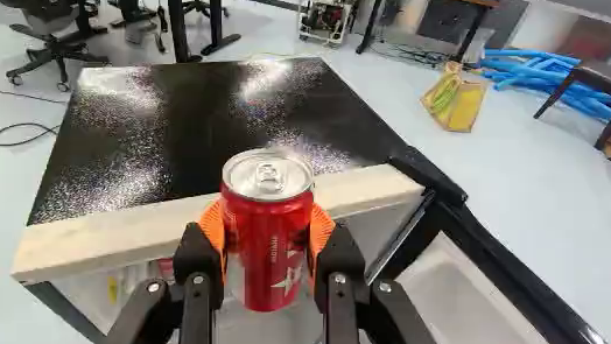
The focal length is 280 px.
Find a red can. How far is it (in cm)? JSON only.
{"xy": [268, 240], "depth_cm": 17.0}
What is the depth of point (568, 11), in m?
2.38
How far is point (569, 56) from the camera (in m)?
2.58
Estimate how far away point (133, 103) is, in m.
0.42
